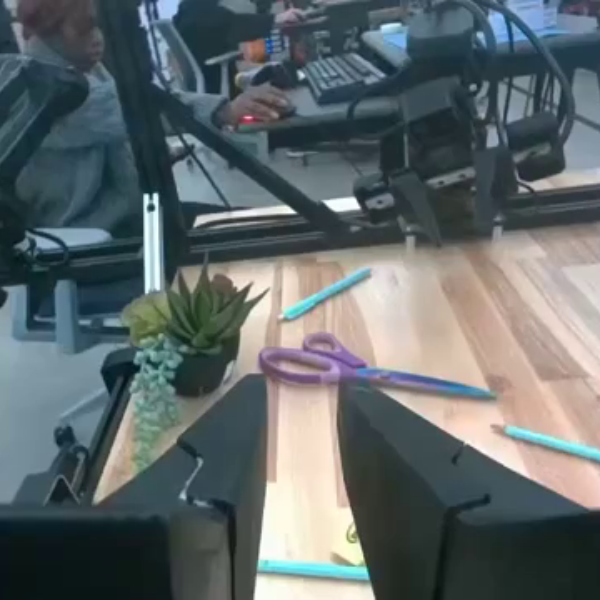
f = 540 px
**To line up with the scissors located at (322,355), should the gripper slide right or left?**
right

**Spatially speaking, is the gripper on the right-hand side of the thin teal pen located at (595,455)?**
no

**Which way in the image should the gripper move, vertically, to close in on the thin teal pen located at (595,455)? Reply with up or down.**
down

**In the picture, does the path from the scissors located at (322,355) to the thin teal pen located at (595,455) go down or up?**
down

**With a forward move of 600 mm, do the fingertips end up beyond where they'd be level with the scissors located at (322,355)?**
yes

